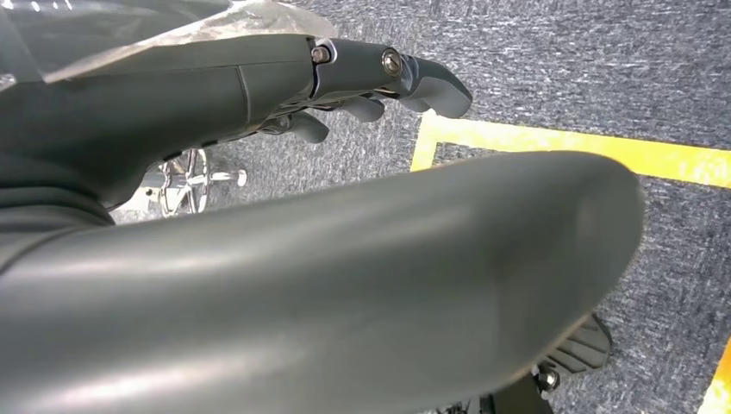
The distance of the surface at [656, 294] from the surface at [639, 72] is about 28.8 cm.
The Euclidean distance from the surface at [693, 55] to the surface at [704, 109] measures 7.0 cm.
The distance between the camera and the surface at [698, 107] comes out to 45.0 cm.
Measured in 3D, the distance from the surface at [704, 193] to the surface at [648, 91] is 14.4 cm.
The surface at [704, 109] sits 44.7 cm from the camera.
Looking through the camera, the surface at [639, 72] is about 48.4 cm away.
